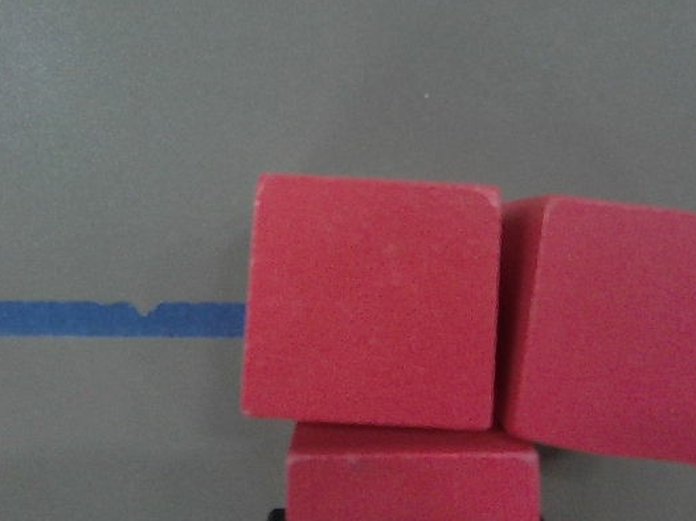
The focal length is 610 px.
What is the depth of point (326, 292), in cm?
12.6
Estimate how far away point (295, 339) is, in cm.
12.5
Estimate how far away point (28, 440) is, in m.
0.17
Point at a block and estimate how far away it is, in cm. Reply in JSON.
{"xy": [642, 319], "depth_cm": 12.3}
